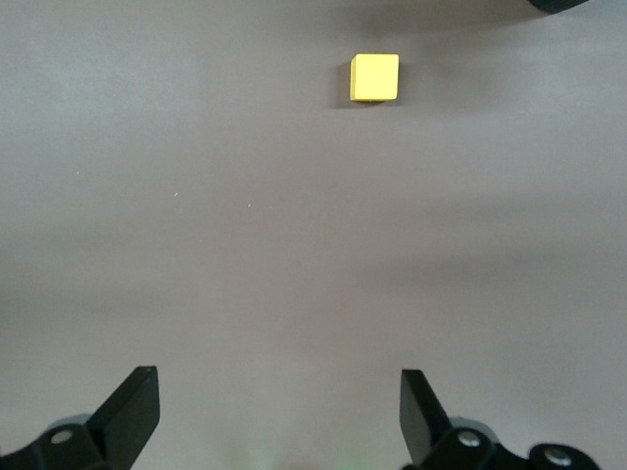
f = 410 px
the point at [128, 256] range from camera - 57.5 centimeters.
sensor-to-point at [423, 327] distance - 61.9 centimeters.
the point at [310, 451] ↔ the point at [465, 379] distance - 27.4 centimeters.
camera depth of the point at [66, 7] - 49.0 centimeters.
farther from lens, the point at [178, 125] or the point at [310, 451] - The point at [310, 451].
